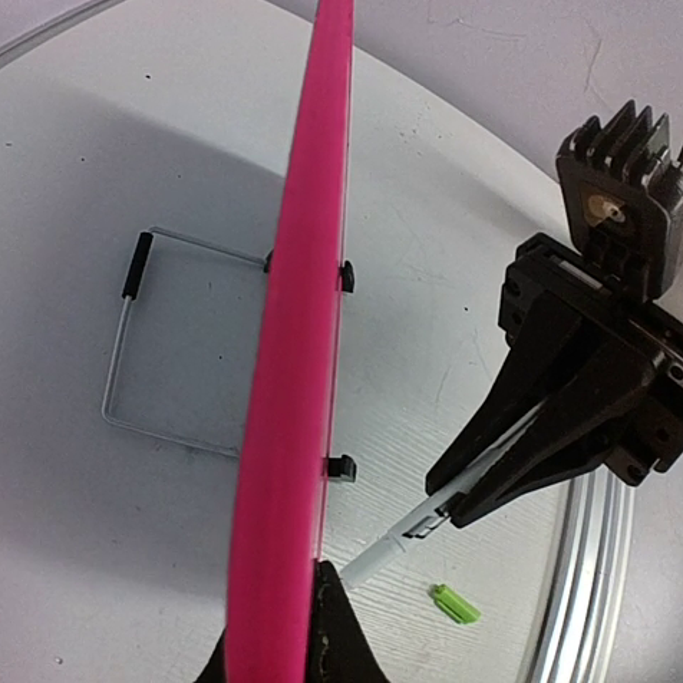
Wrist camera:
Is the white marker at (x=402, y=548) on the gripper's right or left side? right
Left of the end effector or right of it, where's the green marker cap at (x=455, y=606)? right
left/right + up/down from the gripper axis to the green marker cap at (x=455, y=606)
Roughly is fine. right: 12 cm, then down: 22 cm
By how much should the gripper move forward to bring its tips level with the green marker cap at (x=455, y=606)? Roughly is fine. approximately 13 cm
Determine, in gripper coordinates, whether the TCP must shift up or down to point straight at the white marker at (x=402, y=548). down
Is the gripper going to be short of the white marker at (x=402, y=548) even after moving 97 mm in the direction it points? no
